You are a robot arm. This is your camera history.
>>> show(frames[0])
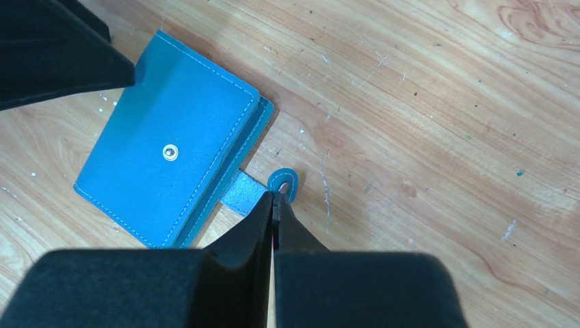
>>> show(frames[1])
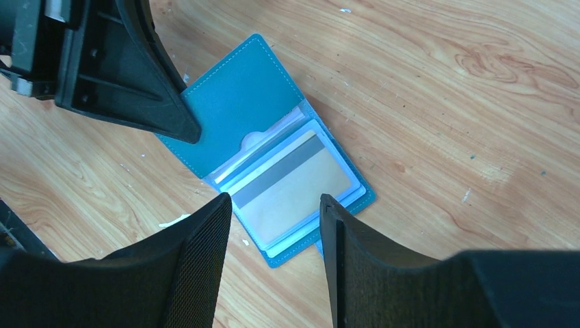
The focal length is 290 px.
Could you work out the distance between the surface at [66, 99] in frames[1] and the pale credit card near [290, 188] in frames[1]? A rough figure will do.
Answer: That's roughly 159 mm.
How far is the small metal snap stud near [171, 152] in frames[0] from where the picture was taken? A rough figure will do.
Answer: It's roughly 157 mm from the lens.
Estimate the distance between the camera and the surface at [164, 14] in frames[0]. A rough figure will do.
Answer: 175 mm or so.
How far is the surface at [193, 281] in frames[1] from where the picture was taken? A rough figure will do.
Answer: The depth is 87 mm.
